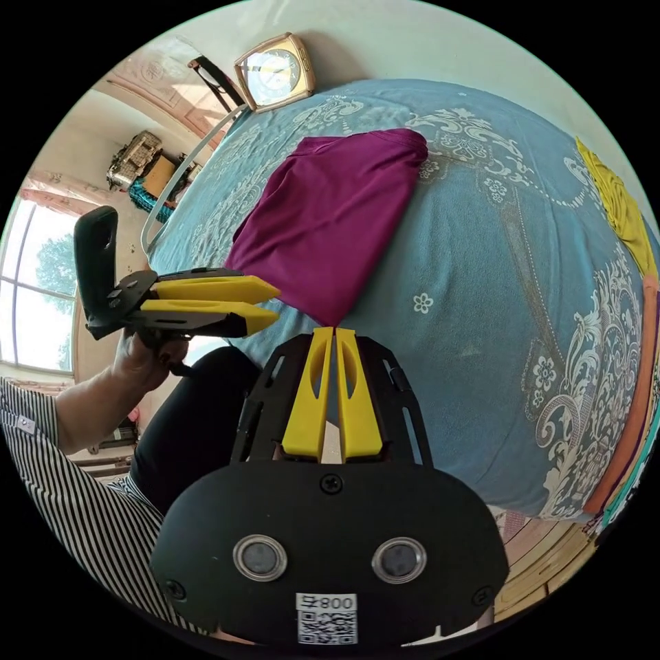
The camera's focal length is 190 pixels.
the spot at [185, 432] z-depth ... 19 cm
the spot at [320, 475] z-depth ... 5 cm
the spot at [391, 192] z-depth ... 21 cm
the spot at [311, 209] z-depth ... 26 cm
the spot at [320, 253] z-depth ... 24 cm
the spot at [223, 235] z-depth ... 35 cm
